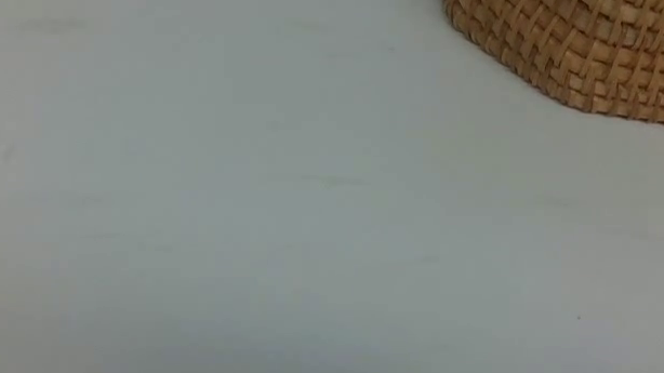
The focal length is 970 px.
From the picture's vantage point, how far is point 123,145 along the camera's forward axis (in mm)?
279

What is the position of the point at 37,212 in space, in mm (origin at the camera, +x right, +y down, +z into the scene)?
(-76, 7, 256)

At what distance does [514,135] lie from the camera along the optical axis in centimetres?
31.6

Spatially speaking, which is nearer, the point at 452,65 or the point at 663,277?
the point at 663,277

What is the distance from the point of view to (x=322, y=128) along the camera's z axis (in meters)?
0.301

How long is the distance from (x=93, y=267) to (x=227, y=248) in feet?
0.114

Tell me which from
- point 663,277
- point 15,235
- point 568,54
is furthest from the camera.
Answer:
point 568,54

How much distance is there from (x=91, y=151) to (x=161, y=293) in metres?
0.053

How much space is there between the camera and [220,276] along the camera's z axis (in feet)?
0.827

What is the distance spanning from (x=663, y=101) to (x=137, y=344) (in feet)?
0.638

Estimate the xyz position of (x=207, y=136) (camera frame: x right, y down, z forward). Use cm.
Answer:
(-3.7, -1.5, 28.9)

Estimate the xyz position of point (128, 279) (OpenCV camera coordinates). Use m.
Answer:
(-0.051, 0.023, 0.246)

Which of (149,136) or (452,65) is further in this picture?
(452,65)

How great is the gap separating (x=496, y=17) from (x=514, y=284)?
107 mm

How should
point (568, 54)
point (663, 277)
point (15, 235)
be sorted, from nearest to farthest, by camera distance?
point (15, 235) < point (663, 277) < point (568, 54)

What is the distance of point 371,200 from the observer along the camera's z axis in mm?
283

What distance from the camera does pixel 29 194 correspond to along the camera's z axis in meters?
0.260

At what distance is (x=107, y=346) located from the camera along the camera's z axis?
0.231m

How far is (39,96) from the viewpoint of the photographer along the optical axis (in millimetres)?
287

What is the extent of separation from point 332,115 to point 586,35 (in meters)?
0.086

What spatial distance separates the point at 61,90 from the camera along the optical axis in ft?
0.954

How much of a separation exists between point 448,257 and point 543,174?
2.08 inches

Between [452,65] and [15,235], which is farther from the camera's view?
[452,65]
